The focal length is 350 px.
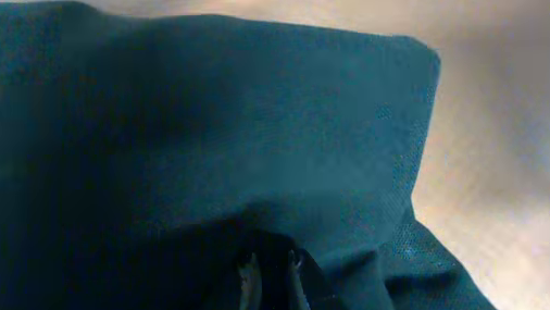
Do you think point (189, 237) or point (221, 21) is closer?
point (189, 237)

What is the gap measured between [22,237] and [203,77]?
3.24 inches

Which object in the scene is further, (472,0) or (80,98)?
(472,0)

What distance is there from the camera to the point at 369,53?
0.483 feet

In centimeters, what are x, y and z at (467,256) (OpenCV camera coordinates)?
(7.2, 3.8, 13.3)

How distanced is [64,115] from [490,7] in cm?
19.3

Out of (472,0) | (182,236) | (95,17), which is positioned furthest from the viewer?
(472,0)

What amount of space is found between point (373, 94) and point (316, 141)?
0.110 feet

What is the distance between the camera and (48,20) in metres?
0.134

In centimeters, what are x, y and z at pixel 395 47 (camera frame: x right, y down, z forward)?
(5.2, -4.7, 15.1)

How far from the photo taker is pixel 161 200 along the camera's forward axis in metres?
0.122

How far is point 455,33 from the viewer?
16.0 centimetres

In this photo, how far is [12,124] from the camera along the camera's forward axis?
123mm

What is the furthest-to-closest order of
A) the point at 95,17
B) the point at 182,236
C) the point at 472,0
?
the point at 472,0
the point at 95,17
the point at 182,236

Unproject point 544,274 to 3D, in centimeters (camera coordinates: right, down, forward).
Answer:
(10.2, 4.5, 13.5)

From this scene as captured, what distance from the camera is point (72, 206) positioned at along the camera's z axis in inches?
4.71

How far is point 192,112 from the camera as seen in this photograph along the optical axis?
130 millimetres

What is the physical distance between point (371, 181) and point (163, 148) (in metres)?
0.077

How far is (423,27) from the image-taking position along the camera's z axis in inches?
6.27

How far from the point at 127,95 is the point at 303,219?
0.259 feet

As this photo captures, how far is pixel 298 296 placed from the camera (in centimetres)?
7.0

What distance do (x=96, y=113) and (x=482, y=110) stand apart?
0.156 m
